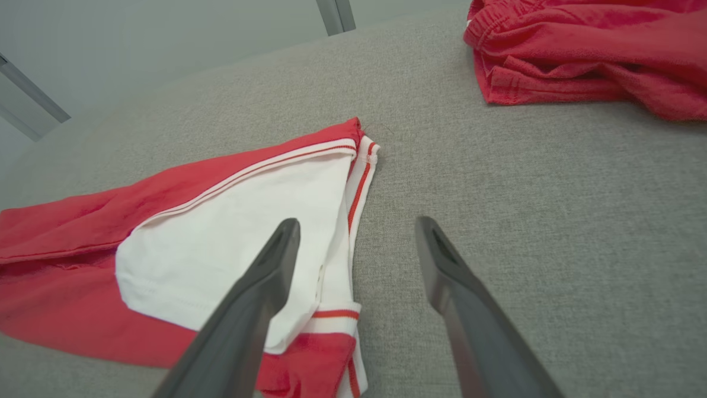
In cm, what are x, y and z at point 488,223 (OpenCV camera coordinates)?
(7.2, 1.3, 15.7)

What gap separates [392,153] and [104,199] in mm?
262

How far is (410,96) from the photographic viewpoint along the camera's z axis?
23.4 cm

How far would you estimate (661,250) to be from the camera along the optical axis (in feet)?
0.420

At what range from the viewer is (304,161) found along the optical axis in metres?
0.192

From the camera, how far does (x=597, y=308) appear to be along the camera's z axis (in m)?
0.123

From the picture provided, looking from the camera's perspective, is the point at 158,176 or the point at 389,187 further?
the point at 158,176

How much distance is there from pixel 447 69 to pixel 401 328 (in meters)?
0.208

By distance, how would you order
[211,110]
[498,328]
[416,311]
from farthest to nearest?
[211,110] → [416,311] → [498,328]

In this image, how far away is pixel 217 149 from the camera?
0.265m

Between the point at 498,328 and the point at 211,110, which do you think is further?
the point at 211,110

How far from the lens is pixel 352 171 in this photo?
19.3 centimetres

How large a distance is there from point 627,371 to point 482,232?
0.253 ft

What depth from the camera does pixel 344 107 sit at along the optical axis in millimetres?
249

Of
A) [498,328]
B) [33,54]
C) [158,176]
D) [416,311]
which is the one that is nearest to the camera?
[498,328]

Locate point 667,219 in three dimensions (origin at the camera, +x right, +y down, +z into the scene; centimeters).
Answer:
(14.7, 0.9, 13.4)

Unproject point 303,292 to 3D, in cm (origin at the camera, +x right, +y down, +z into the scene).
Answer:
(-2.6, 4.8, 14.8)

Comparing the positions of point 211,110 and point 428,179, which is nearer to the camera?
point 428,179

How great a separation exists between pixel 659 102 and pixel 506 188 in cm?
9.3

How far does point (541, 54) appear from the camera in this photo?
0.180m

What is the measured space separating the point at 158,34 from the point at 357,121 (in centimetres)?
77.5

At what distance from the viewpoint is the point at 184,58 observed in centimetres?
74.4

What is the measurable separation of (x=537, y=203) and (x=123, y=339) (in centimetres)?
25.2
